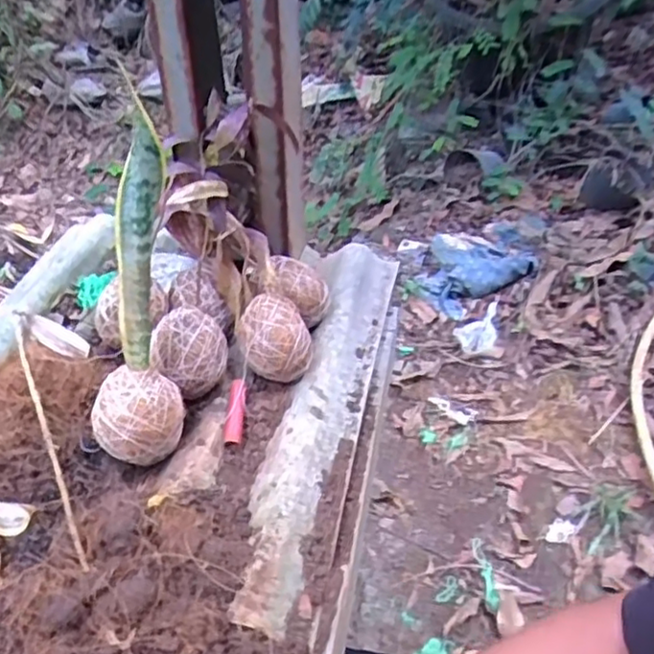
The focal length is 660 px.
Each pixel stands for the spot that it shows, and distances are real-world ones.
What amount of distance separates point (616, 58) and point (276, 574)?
2702 mm

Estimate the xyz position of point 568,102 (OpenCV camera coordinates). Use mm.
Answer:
(810, -755, 2225)

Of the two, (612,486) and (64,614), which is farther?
(612,486)

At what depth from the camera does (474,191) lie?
2101mm

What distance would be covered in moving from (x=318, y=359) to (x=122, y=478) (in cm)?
18.9

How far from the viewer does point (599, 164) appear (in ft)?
6.650

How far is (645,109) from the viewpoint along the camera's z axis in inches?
87.80

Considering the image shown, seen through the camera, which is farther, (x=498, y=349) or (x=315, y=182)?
(x=315, y=182)

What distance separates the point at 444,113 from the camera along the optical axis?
2381 millimetres

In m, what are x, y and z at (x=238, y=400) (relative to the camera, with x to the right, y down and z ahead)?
(-0.071, 0.059, 0.530)

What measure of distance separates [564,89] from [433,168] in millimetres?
497

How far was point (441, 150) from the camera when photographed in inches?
92.39

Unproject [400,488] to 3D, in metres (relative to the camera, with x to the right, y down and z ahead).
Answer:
(0.148, 0.326, 1.337)

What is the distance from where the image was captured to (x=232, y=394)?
1.769ft

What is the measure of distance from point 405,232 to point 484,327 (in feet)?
1.598

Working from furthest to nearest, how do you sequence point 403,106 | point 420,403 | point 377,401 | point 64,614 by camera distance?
point 403,106
point 420,403
point 377,401
point 64,614

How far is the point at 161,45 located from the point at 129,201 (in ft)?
0.573

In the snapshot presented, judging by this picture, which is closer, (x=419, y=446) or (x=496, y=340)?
(x=419, y=446)

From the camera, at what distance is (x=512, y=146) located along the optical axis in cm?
217.6

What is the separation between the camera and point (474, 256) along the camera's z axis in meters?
1.834

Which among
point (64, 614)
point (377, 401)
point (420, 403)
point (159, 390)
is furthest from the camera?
point (420, 403)

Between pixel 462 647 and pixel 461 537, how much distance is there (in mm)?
205

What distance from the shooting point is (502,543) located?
4.046 ft
